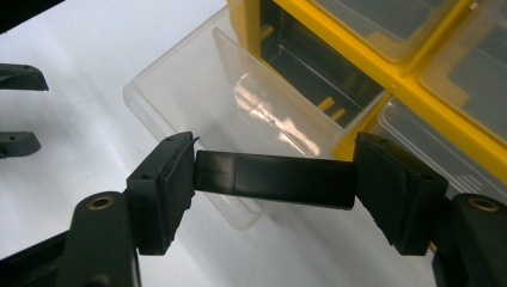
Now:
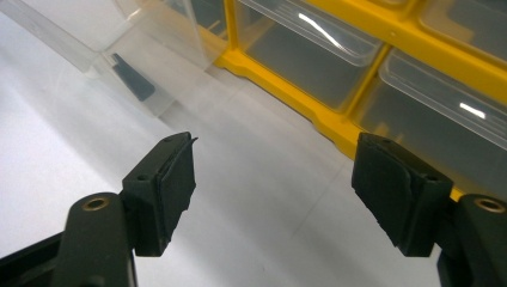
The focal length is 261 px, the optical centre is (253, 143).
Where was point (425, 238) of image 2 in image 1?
on the gripper
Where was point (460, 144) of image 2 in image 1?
out of view
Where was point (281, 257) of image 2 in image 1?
out of view
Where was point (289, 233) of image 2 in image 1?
out of view
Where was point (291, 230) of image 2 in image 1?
out of view
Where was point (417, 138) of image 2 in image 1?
out of view
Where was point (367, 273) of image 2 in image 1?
out of view
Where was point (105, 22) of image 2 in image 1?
[211, 89]
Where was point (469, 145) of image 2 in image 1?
out of view
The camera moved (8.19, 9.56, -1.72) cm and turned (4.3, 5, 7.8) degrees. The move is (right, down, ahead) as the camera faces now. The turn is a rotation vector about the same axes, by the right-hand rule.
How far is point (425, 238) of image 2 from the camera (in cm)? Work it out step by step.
Same point in image 1: it moves with the camera, so can't triangulate
Estimated depth ≈ 7.0 cm
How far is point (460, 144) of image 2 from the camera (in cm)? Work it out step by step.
Same point in image 1: out of view, so can't triangulate
Estimated depth ≈ 15.5 cm
